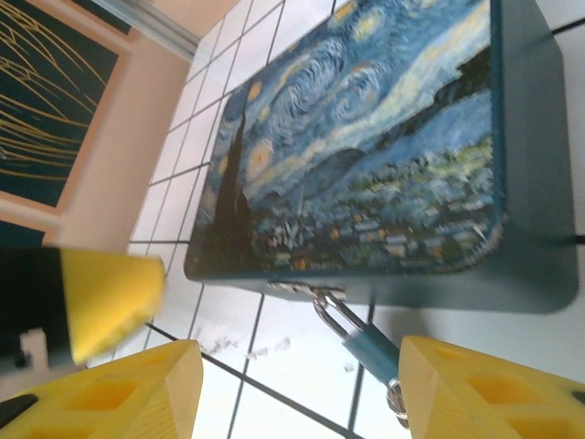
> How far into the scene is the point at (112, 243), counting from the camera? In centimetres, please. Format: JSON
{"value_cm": 63.6}
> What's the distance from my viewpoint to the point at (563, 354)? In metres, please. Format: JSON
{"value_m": 0.125}
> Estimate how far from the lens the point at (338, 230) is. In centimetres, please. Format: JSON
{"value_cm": 12.2}
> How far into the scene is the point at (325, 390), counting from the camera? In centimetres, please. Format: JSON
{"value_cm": 19.7}
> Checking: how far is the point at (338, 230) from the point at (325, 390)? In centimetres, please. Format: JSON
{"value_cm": 11.6}
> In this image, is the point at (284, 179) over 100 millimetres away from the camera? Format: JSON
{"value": true}
